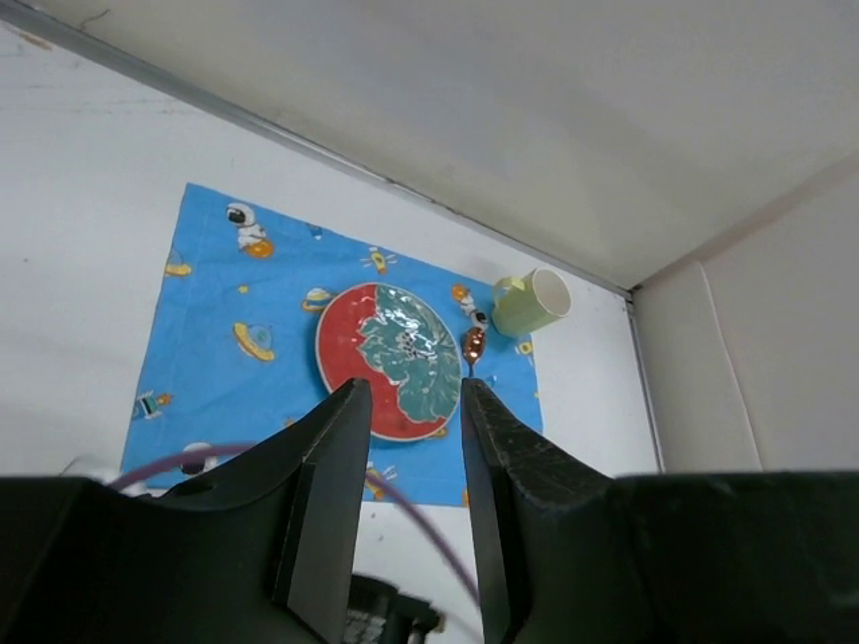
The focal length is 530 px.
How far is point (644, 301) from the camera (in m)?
1.140
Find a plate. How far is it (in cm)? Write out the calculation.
Pixel: (380, 334)
Opposite edges: (332, 301), (448, 417)
Size in pixels = sqrt((448 - 332)^2 + (417 - 301)^2) = 164 px
Actual size ≈ 21.4 cm
Depth = focal length * actual size / size in pixels = 530 * 21.4 / 164 = 69.2 cm
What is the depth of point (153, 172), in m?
0.618
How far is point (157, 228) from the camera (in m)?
0.594
